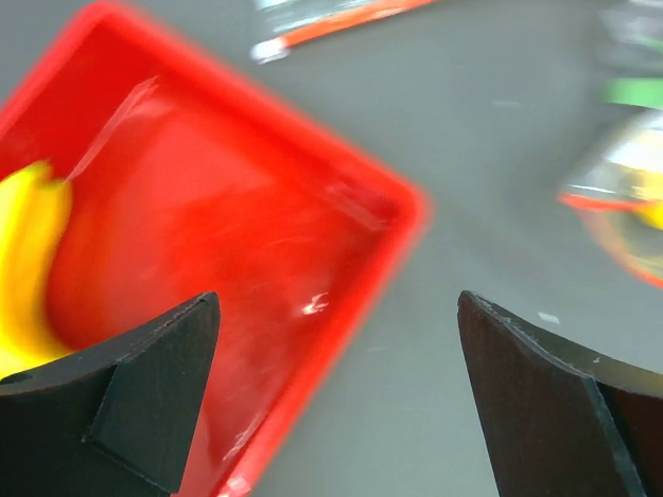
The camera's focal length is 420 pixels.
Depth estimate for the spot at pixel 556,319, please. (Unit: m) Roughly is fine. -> 0.33m
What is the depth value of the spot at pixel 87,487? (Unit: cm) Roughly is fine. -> 8cm
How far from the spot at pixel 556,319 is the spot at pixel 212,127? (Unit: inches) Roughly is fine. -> 13in
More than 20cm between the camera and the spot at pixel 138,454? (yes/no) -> No
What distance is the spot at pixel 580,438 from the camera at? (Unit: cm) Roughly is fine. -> 7cm
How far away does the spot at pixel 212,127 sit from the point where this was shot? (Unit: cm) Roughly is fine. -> 36cm
